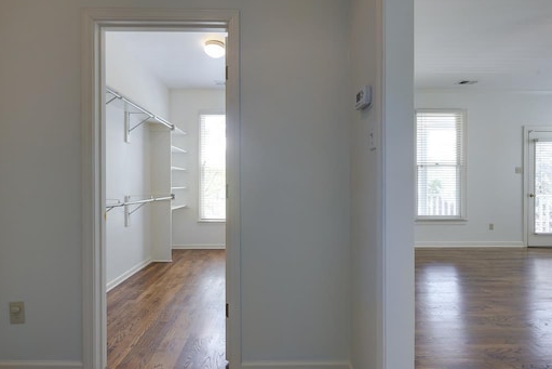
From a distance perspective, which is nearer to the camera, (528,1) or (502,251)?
(528,1)

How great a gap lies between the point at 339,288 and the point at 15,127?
2.03m

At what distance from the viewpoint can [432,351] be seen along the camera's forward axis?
2.32 m

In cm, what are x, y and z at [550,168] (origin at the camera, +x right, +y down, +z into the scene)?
(469, -28, 605)

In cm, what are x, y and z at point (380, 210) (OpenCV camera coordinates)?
(42, 11, 141)

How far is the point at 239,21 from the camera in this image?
1960 mm

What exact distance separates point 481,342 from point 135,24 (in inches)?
120

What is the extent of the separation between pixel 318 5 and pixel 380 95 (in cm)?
88

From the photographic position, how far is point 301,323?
1968 millimetres

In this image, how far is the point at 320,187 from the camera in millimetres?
1990

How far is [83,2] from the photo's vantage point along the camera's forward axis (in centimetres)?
193

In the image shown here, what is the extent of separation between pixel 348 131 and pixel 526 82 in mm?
5175

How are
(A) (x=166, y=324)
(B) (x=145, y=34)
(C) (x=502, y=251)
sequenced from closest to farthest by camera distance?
(A) (x=166, y=324) < (B) (x=145, y=34) < (C) (x=502, y=251)

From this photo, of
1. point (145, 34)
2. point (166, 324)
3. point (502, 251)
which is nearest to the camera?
point (166, 324)

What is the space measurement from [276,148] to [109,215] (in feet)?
7.60

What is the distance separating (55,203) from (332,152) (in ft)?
5.20

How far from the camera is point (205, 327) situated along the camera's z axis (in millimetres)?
2631

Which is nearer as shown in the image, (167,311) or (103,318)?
(103,318)

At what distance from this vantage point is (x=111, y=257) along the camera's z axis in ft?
11.8

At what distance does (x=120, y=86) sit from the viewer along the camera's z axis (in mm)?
3646

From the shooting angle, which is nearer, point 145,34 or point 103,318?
point 103,318

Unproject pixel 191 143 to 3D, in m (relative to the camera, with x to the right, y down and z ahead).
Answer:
(-1.40, -0.68, 5.73)

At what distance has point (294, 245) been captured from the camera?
1981 millimetres
